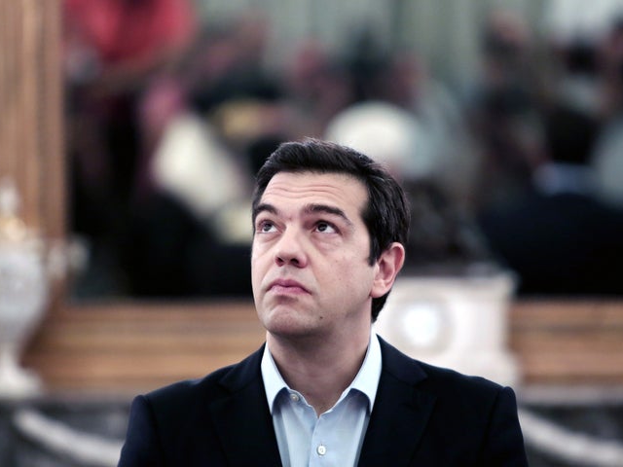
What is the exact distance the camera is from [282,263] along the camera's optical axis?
6.08 meters

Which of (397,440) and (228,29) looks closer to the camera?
(397,440)

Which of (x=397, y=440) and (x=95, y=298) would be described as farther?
(x=95, y=298)

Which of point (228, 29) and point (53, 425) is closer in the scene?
point (53, 425)

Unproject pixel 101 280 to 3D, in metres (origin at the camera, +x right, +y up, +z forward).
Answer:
(-1.45, -0.33, 19.51)

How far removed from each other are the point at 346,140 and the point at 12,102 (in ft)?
7.67

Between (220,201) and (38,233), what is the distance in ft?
4.56

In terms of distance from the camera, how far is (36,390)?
18.0m

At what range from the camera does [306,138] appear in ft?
22.5

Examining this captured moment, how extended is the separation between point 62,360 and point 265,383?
12.8m

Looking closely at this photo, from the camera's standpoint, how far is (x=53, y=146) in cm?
1924

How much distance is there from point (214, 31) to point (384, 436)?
1362cm

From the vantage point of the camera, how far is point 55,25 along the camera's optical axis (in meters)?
19.2

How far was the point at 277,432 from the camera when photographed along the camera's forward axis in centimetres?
630

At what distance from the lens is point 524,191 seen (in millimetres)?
19820

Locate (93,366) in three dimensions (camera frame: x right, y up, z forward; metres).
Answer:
(-1.47, -0.90, 19.07)

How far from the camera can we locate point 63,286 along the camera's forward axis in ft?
63.5

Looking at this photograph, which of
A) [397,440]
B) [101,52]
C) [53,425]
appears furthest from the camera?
[101,52]

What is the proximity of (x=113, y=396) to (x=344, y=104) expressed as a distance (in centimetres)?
374

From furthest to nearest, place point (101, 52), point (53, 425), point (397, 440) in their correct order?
point (101, 52), point (53, 425), point (397, 440)

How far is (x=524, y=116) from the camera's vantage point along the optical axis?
20008 mm

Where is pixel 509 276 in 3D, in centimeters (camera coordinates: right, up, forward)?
(135, -30, 1927)

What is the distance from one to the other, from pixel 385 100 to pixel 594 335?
86.7 inches
